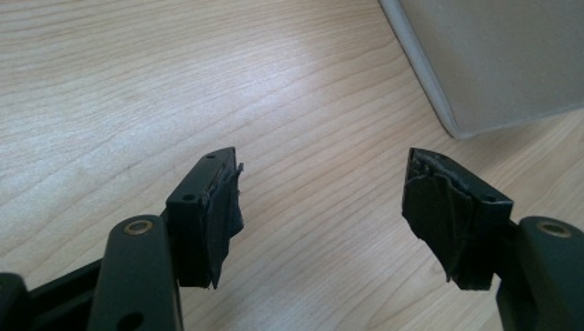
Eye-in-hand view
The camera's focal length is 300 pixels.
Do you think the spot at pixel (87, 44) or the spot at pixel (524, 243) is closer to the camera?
spot at pixel (524, 243)

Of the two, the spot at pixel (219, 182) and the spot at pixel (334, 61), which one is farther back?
spot at pixel (334, 61)

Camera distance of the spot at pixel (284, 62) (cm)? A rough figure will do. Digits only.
15

